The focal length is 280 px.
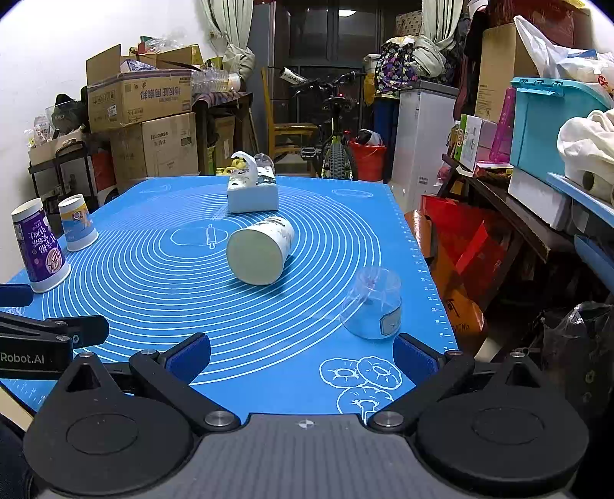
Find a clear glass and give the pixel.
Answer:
(371,305)

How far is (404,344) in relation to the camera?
124 mm

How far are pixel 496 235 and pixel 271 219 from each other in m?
0.762

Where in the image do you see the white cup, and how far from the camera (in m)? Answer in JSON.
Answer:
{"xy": [261, 250], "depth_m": 0.312}

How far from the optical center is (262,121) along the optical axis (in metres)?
2.231

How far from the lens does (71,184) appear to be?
1.066 m

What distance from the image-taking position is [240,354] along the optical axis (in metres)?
0.250

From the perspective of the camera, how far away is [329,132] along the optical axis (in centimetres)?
153.2

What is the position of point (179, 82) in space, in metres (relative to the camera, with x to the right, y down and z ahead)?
(-0.610, -0.910, 1.076)

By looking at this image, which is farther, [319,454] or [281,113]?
[281,113]

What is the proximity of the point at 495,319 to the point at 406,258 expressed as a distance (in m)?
0.565

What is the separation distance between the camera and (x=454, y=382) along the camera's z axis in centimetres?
7.0

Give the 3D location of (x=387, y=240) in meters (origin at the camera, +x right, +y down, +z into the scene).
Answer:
(0.129, -0.047, 0.438)

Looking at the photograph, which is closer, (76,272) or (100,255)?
(76,272)

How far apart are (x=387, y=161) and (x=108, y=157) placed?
6.611ft

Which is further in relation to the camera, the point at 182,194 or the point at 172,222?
the point at 182,194

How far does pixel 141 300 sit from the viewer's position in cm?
30.3

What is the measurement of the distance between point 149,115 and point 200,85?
0.417m

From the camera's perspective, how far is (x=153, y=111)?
998 mm
